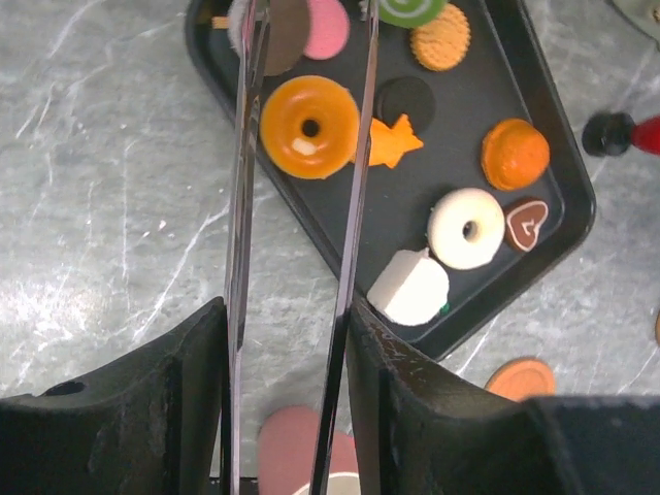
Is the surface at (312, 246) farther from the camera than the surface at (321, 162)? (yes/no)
yes
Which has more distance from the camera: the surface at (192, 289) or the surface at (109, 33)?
the surface at (192, 289)
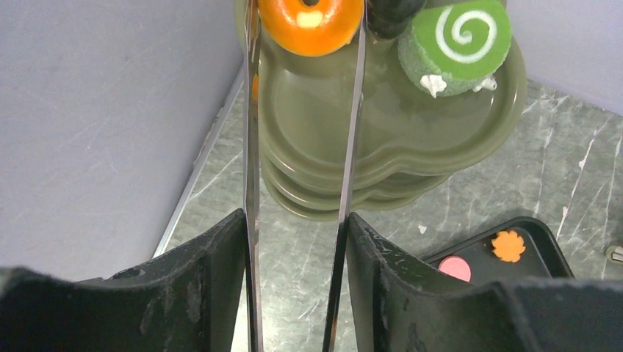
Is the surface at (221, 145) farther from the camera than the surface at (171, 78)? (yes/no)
yes
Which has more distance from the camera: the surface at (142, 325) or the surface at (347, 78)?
the surface at (347, 78)
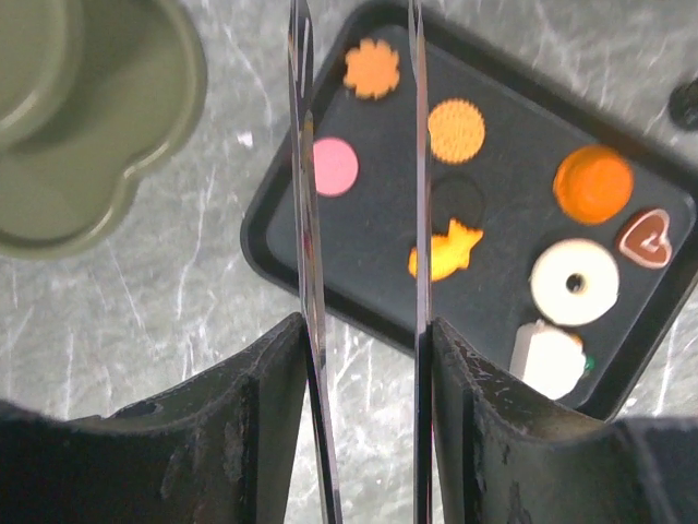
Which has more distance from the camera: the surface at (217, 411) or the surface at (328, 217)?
the surface at (328, 217)
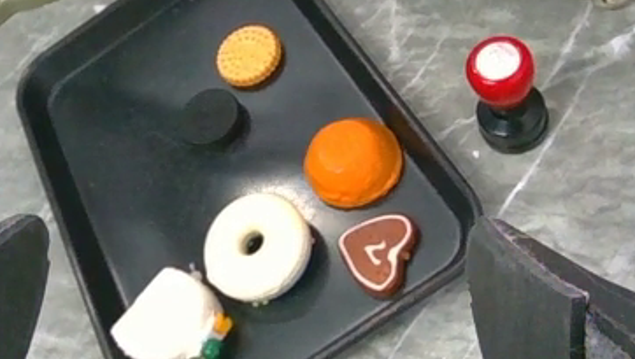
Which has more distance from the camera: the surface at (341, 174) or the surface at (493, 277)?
the surface at (341, 174)
